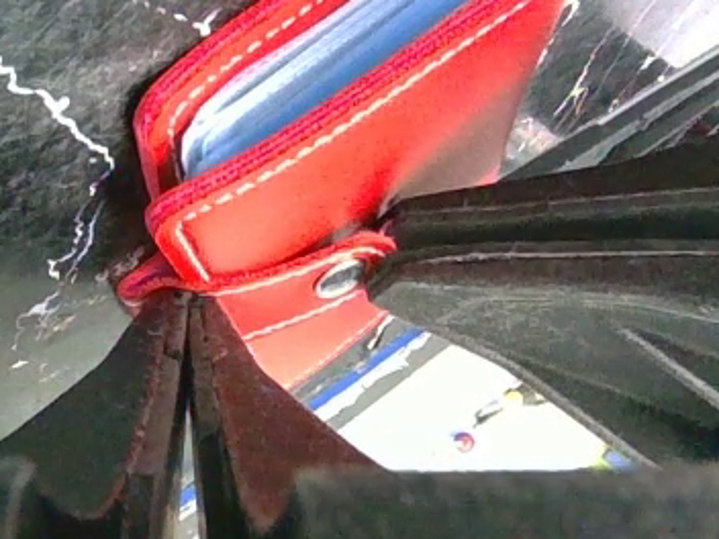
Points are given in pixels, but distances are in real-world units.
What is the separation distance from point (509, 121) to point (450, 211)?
0.02 metres

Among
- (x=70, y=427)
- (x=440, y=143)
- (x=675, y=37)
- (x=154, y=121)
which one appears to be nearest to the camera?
(x=70, y=427)

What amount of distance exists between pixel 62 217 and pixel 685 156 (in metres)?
0.10

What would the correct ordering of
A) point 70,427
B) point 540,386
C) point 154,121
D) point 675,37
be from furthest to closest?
point 675,37, point 540,386, point 154,121, point 70,427

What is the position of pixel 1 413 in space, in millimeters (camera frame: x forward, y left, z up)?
(142, 60, -25)

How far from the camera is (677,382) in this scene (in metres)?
0.16

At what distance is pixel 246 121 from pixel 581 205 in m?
0.06

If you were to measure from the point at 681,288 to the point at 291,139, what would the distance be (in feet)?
0.20

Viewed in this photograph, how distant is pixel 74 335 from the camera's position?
14.2cm

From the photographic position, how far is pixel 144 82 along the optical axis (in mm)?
106

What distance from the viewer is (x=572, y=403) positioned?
16.6cm

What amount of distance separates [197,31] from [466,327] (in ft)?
0.24

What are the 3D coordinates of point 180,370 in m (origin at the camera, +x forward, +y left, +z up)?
(0.110, 0.023, -0.013)

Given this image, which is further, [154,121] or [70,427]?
[154,121]

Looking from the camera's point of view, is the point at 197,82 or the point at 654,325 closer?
the point at 197,82

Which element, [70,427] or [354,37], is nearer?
[70,427]

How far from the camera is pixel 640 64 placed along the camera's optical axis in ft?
1.00

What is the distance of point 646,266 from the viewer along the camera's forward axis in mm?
141

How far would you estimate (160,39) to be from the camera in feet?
0.33

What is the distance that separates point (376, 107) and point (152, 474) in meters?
0.06

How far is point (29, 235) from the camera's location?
4.36 inches

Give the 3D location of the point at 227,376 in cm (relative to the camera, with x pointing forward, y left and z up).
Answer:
(10.3, 1.6, -1.3)

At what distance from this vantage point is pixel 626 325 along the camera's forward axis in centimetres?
14.9
